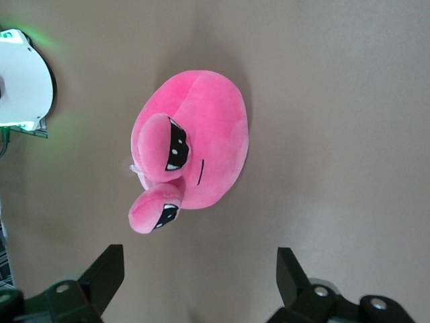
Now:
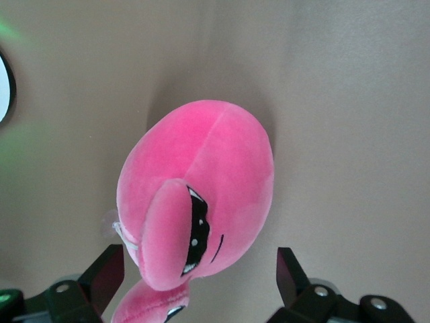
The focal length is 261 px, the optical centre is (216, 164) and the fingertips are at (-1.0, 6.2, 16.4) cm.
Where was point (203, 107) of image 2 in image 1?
[187, 74]
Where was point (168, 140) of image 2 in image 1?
[162, 98]
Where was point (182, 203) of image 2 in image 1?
[163, 123]
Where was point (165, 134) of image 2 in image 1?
[160, 95]
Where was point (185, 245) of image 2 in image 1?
[165, 148]
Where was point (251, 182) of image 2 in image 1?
[222, 122]
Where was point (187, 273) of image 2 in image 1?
[171, 171]
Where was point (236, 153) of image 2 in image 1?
[210, 102]
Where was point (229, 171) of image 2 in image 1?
[204, 114]
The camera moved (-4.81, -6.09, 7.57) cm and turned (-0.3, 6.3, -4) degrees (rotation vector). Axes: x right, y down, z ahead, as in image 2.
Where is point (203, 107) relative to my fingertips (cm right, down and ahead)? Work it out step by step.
Match in image 1: (187, 74)
Lens distortion: small
Without the rotation = (187, 74) rotated by (0.3, -6.3, 4) degrees = (164, 68)
Disparity in x = 164 - 203 = -39 px
Pixels from centre = 164 - 216 = -52 px
Depth = (focal length * move right - pixels from centre * move ahead) / disparity = (261 * (-4.81) - (-52) * 7.57) / (-39) = (-1255.41 - (-393.64)) / (-39) = -861.77 / (-39) = 22.1 cm
Right of the camera = (x - centre x) * depth / focal length = (203 - 216) * 22.1 / 261 = -1.1 cm
Down from the camera = (y - centre y) * depth / focal length = (107 - 164) * 22.1 / 261 = -4.8 cm
Offset = (right, down, depth) - fingertips = (-1.1, -4.8, 22.1) - (-1.0, 6.2, 16.4) = (-0.1, -11.0, 5.7) cm
Between the fingers? no
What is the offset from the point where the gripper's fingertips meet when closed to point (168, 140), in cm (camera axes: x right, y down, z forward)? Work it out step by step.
Match in image 1: (162, 98)
Lens distortion: small
Without the rotation = (162, 98) rotated by (0.3, -6.3, 4) degrees = (136, 90)
Disparity in y = 90 - 140 = -50 px
Pixels from centre = 90 - 164 = -74 px
Depth = (focal length * move down - pixels from centre * move ahead) / disparity = (261 * (-6.09) - (-74) * 7.57) / (-50) = (-1589.49 - (-560.18)) / (-50) = -1029.31 / (-50) = 20.6 cm
Right of the camera = (x - centre x) * depth / focal length = (168 - 216) * 20.6 / 261 = -3.8 cm
Down from the camera = (y - centre y) * depth / focal length = (140 - 164) * 20.6 / 261 = -1.9 cm
Offset = (right, down, depth) - fingertips = (-3.8, -1.9, 20.6) - (-1.0, 6.2, 16.4) = (-2.8, -8.1, 4.2) cm
Between the fingers? no
